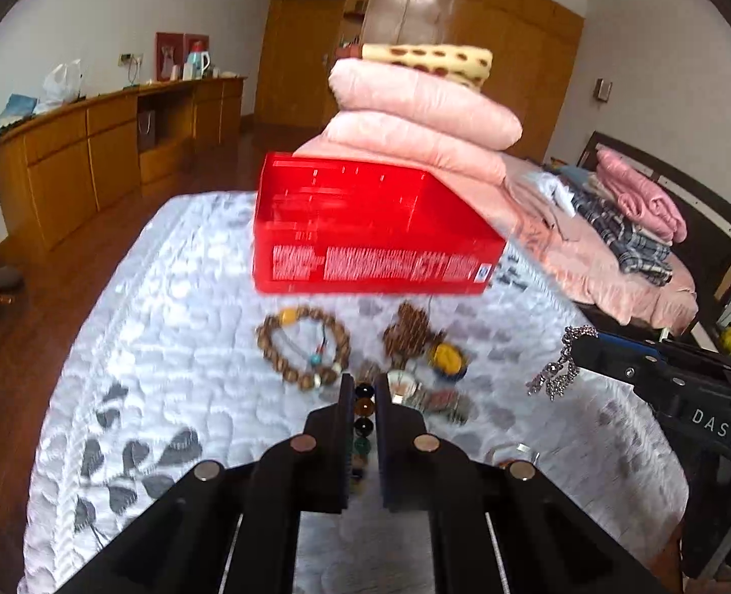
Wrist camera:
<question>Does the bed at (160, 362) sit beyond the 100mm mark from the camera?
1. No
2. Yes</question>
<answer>2.</answer>
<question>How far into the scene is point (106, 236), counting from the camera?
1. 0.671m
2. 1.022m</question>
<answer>2.</answer>
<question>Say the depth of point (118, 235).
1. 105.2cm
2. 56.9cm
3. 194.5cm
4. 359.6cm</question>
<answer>1.</answer>
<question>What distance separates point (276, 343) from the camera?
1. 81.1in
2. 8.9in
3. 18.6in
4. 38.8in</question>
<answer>2.</answer>
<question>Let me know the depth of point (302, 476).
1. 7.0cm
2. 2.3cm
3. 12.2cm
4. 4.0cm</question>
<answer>1.</answer>
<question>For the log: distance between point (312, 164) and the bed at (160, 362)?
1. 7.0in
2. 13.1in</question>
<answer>2.</answer>
